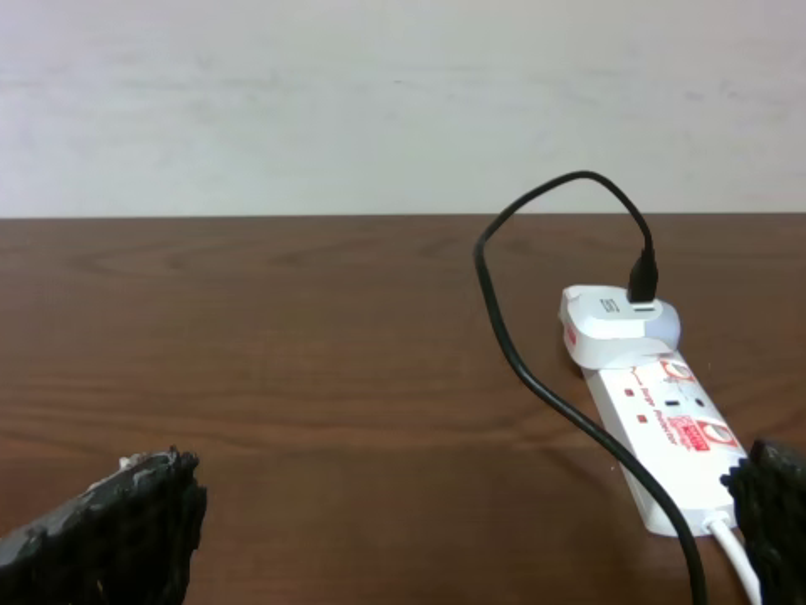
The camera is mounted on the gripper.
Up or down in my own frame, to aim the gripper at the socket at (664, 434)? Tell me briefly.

It's down.

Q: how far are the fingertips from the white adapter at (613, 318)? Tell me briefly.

266 millimeters in a straight line.

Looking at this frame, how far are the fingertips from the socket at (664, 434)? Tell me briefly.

231 millimeters away.

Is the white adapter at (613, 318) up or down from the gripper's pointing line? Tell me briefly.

The gripper should go down.

